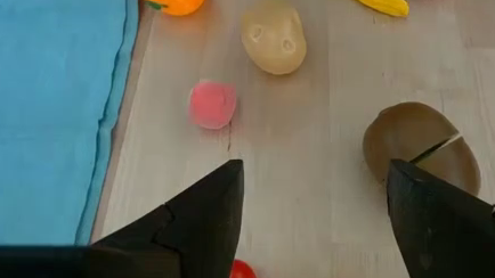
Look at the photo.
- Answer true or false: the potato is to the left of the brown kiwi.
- True
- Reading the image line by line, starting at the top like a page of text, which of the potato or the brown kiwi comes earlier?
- The potato
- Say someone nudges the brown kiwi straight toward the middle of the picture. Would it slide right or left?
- Left
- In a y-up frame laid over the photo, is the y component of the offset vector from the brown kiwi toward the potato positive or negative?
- Positive
